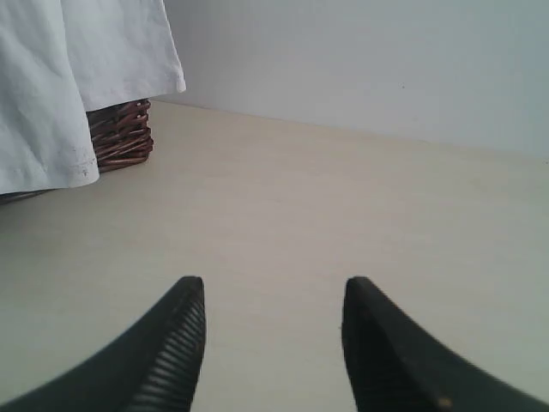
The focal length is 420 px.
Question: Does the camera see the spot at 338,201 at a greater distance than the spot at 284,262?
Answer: Yes.

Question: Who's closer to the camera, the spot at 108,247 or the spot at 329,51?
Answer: The spot at 108,247.

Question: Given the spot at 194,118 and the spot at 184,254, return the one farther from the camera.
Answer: The spot at 194,118.

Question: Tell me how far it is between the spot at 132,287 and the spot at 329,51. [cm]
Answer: Around 40.7 cm.

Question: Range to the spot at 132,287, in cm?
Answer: Around 34.2 cm.

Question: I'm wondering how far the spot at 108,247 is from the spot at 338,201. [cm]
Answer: Around 25.1 cm.

